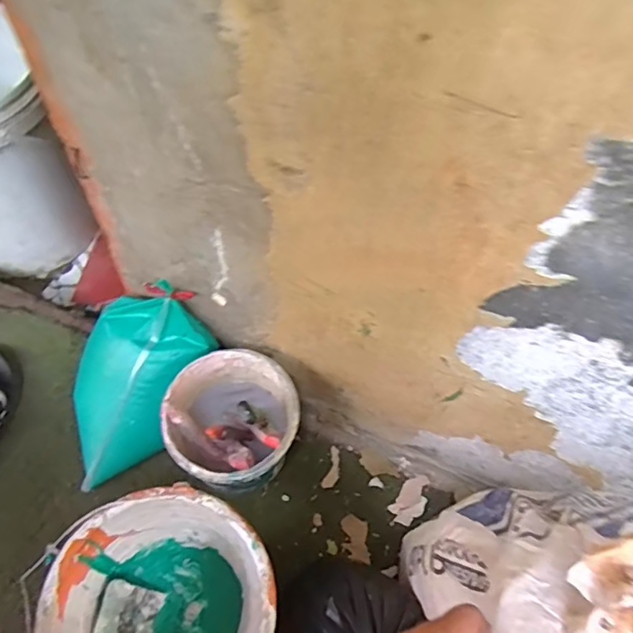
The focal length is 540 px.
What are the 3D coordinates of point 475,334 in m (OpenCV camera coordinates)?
(0.153, 0.018, 0.518)

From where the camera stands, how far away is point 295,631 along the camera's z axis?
25.21 inches

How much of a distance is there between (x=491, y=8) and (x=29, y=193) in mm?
835

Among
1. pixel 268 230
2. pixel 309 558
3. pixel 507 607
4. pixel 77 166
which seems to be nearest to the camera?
pixel 507 607

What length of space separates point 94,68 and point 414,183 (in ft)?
0.937

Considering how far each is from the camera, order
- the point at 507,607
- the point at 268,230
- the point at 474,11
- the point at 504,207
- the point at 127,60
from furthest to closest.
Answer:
the point at 268,230
the point at 127,60
the point at 504,207
the point at 507,607
the point at 474,11

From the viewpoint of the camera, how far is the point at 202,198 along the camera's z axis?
532 mm

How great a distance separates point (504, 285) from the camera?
0.447m

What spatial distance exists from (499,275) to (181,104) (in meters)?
0.296

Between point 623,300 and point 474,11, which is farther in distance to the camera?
point 623,300

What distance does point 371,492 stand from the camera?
2.577 ft

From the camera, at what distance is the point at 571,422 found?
56.3cm

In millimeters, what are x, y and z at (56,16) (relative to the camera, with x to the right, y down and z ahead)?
(-203, -234, 422)

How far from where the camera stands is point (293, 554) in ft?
2.439

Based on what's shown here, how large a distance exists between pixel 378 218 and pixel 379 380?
11.06 inches

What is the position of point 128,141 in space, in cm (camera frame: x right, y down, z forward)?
(-17.7, -16.5, 50.7)

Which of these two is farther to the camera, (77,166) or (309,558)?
(309,558)

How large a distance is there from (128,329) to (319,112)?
1.599 feet

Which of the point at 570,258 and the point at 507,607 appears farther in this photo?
the point at 570,258

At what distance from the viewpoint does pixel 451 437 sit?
2.348 ft

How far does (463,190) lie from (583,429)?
0.322 m

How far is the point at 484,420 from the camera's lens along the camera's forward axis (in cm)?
64.6

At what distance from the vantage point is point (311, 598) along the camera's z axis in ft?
2.137
